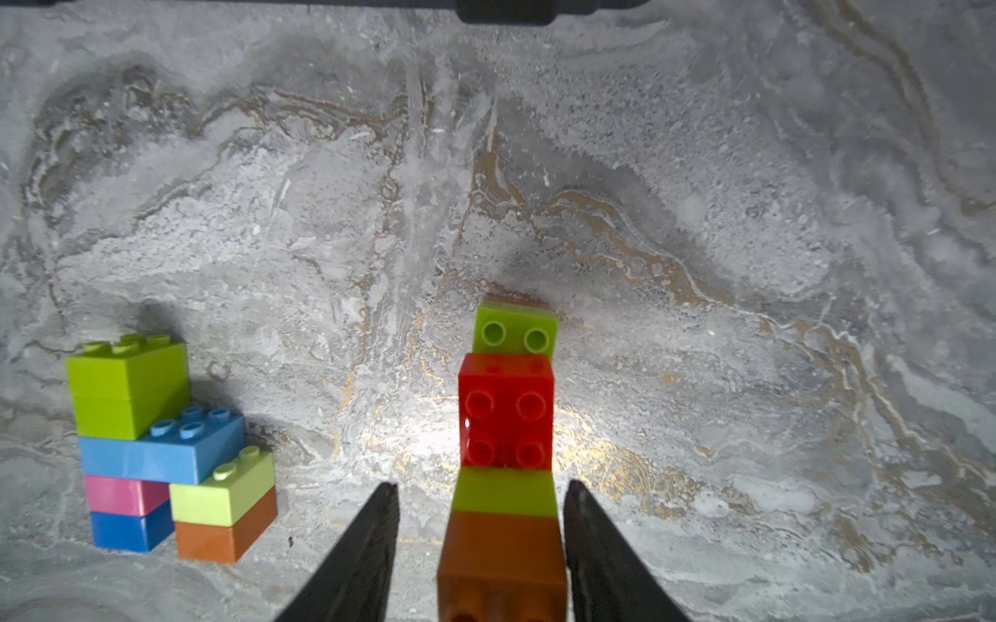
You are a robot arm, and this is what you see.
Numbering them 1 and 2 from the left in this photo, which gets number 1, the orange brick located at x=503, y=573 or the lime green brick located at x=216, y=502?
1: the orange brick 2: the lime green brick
2
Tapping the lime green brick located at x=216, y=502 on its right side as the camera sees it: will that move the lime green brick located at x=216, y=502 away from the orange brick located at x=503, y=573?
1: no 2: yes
2
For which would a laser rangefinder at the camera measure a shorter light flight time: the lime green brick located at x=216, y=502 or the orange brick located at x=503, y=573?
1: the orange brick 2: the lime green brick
1
